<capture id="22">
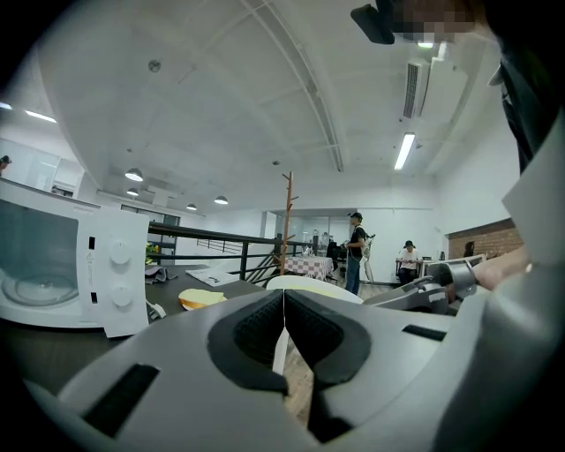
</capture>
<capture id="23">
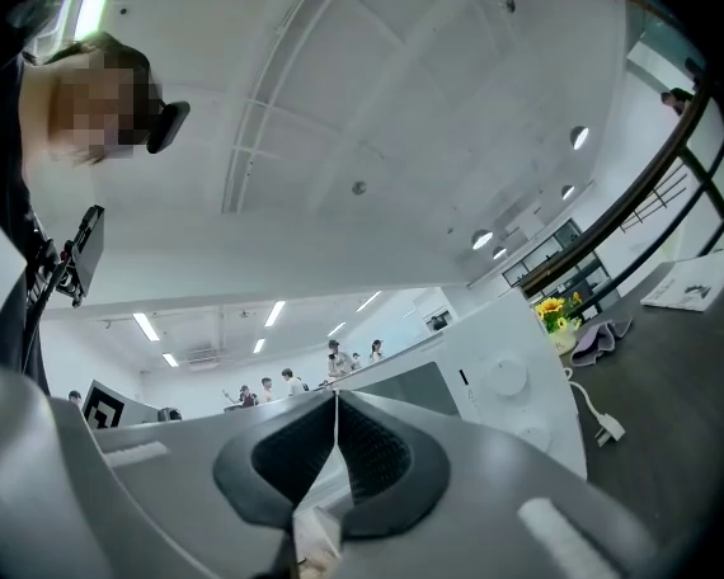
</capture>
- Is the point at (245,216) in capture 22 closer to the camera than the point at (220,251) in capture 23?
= no
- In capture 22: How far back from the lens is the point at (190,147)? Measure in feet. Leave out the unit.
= 10.2
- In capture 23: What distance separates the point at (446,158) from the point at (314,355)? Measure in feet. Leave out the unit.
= 21.0
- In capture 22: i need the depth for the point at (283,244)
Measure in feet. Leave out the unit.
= 4.0
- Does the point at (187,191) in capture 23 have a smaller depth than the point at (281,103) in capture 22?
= yes
